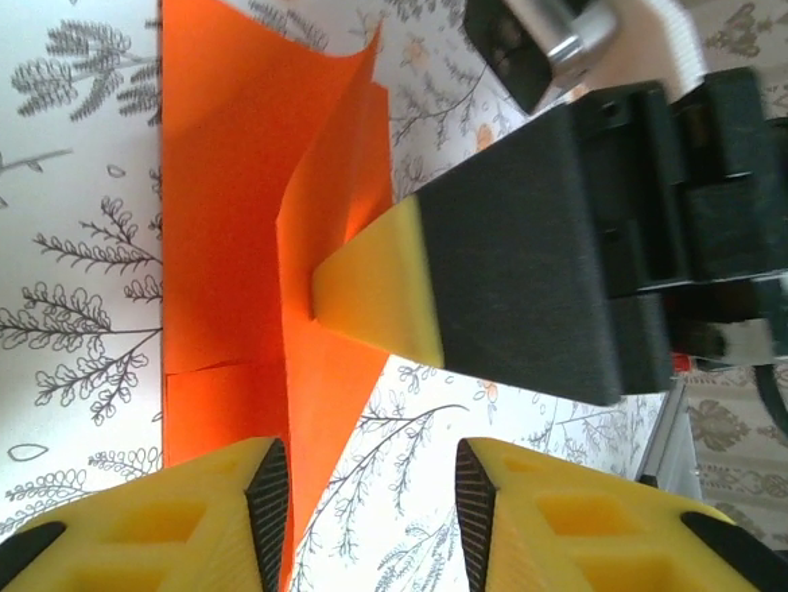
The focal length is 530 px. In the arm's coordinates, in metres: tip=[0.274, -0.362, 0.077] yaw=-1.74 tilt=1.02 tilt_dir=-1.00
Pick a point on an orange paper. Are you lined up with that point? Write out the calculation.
Orange paper: at (278, 147)
Where the gripper would land if it went straight down: (183, 431)
Error right in the picture ~ 0.027 m
Error up in the picture ~ 0.083 m
Picture right, in the arm's axes = (cos(yaw), sin(yaw)) = (cos(-1.74), sin(-1.74)) = (-0.168, -0.986)
Picture up, in the arm's axes = (-sin(yaw), cos(yaw)) = (0.986, -0.168)
Move = error right * picture right + error up * picture up = 0.027 * (-0.168, -0.986) + 0.083 * (0.986, -0.168) = (0.077, -0.041) m
Target = tip + move = (0.274, -0.362) + (0.077, -0.041) = (0.351, -0.403) m
Length of the move = sqrt(0.077**2 + (-0.041)**2) = 0.087 m
Lined up (within 0.02 m)? 0.087 >= 0.02, so no
